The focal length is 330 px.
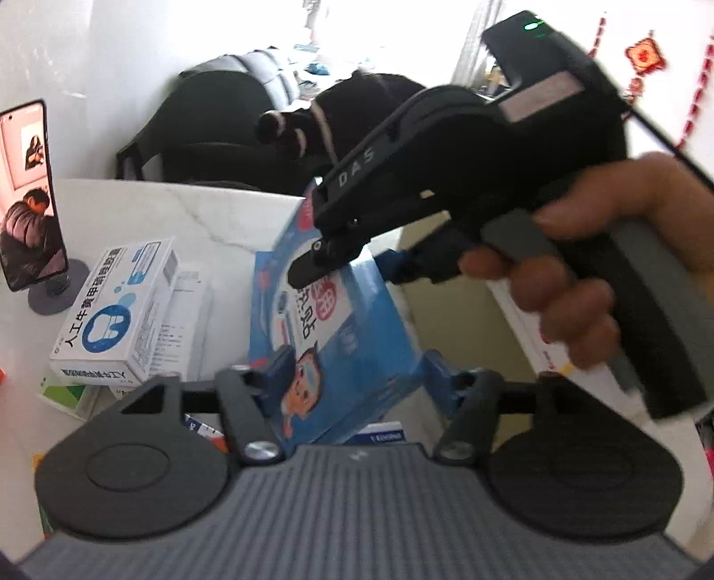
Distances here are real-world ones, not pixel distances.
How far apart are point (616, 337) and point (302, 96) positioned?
2.932 m

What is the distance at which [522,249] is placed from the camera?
11.3cm

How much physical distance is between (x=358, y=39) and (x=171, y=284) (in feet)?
14.531

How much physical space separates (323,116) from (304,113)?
0.185 ft

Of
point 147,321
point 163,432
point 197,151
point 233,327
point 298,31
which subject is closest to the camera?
point 163,432

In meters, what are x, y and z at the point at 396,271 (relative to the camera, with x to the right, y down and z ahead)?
(0.026, -0.006, 0.226)

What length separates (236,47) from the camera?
1.538 meters

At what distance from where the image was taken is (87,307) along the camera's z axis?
198 mm

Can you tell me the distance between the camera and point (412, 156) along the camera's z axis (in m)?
0.112

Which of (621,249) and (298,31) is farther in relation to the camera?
(298,31)

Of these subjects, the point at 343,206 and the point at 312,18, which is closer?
the point at 343,206

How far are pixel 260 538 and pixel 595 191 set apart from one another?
133 mm

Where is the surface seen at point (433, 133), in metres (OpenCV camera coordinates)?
(0.025, -0.050, 0.103)

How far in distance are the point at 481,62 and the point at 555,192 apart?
4853mm

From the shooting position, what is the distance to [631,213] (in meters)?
0.090

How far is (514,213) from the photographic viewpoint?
11.8 cm

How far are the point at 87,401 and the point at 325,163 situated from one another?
2.890 ft

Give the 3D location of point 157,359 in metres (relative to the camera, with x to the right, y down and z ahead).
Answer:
(-0.151, 0.060, 0.215)

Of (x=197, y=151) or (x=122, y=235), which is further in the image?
(x=197, y=151)

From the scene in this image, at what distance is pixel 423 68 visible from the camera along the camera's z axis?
373.1 cm

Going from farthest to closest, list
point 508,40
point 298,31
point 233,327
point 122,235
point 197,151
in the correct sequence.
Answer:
1. point 298,31
2. point 197,151
3. point 122,235
4. point 233,327
5. point 508,40

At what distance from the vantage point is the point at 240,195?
462 mm

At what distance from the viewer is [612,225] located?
0.097m
